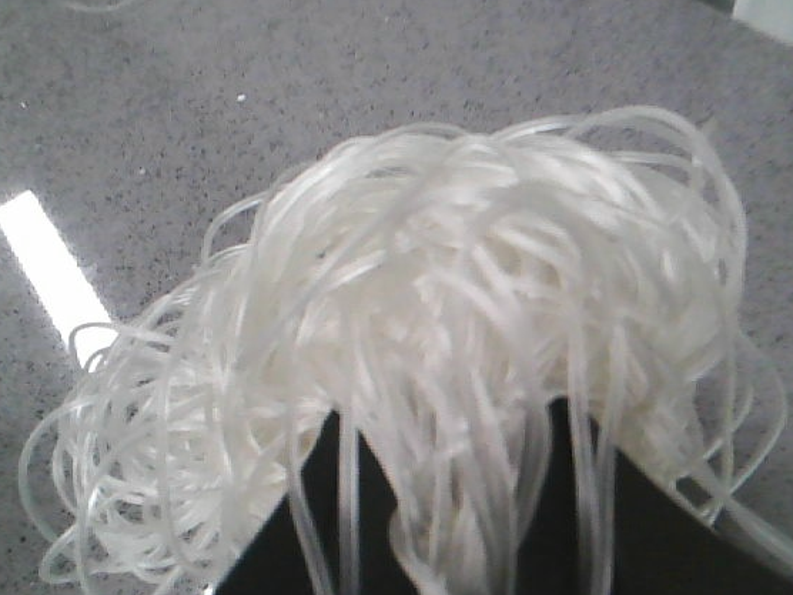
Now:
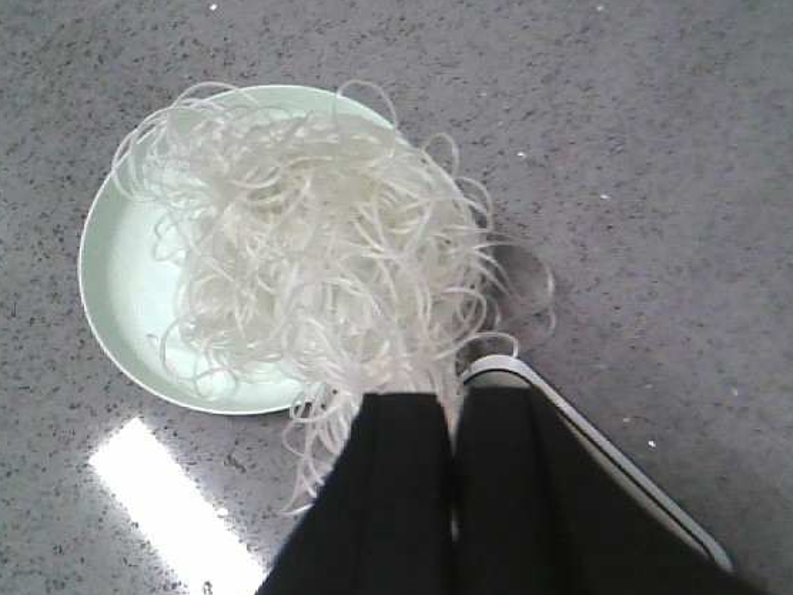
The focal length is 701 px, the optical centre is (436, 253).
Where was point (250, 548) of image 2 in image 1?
out of view
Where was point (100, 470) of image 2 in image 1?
out of view
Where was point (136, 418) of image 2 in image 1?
out of view
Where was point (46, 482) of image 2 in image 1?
out of view
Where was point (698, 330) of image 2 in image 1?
out of view
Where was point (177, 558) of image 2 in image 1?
out of view
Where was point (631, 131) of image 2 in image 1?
out of view
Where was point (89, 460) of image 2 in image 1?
out of view
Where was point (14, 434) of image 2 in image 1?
out of view
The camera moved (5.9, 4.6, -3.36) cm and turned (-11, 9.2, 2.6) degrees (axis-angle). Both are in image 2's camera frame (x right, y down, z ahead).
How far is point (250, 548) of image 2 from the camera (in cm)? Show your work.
Match in image 1: out of view, so can't triangulate
Depth: about 32.3 cm
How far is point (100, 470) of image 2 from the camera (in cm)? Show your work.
Match in image 1: out of view, so can't triangulate
Depth: about 33.8 cm
